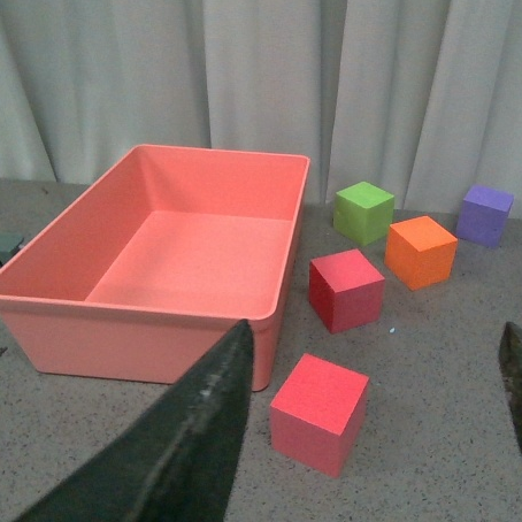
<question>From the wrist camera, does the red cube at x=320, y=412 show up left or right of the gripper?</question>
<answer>Left.</answer>
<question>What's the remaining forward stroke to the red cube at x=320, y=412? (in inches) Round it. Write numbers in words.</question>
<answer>Six inches.</answer>
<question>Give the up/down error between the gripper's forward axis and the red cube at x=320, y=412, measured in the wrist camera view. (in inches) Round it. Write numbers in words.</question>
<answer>Down: eight inches.</answer>
